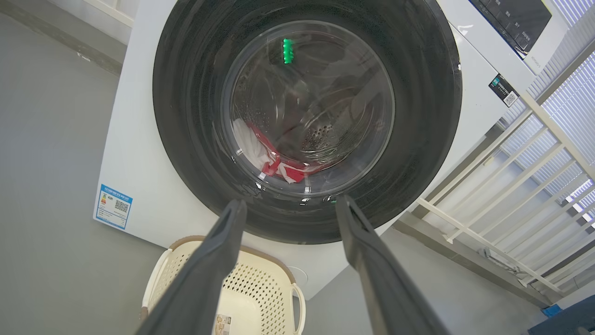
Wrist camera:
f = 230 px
how far is it the drum at column 320, row 137 to point column 183, row 57
Give it in cm. Answer in JSON. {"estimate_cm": 25.7}
Point column 538, row 24 or point column 347, row 323, which one's closer? Answer in JSON. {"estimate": "point column 538, row 24"}
Checking: how far is the drum at column 320, row 137 from my camera right now? Give it in cm. Answer in JSON. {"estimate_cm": 43.6}
Determine the distance from point column 244, row 22 to point column 503, row 93. Give it in cm. Answer in JSON. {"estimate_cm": 41.7}
I'm trying to figure out if point column 174, row 211 or point column 244, row 22 is closer to the camera. Which? Answer in JSON. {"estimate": "point column 244, row 22"}
How far is it from point column 538, row 24 over to point column 347, row 323? Give it in cm. Answer in JSON. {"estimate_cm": 77.2}
camera to point column 168, row 176 distance pls
Give it in cm. Answer in JSON. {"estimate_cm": 41.9}
how far away is point column 503, row 93 from the camera in this shot
Give it in cm. Answer in JSON. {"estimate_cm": 35.5}
